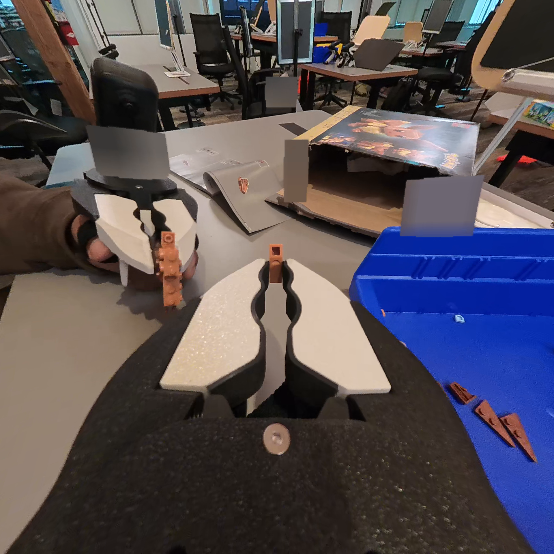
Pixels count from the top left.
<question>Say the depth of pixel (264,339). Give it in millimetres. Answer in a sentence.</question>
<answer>Looking through the camera, pixel (264,339) is about 78 mm away.</answer>
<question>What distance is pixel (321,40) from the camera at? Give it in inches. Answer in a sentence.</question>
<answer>The range from the camera to pixel (321,40) is 100.4 in.</answer>
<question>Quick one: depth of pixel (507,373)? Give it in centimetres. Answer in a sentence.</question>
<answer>The depth of pixel (507,373) is 20.7 cm.</answer>
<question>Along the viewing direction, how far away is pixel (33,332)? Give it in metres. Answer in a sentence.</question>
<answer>From where the picture was taken, pixel (33,332) is about 0.238 m away.</answer>
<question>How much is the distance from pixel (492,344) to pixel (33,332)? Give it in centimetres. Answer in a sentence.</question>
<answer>The direct distance between pixel (492,344) and pixel (33,332) works out to 45.8 cm.</answer>
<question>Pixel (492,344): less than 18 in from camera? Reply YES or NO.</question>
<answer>YES</answer>
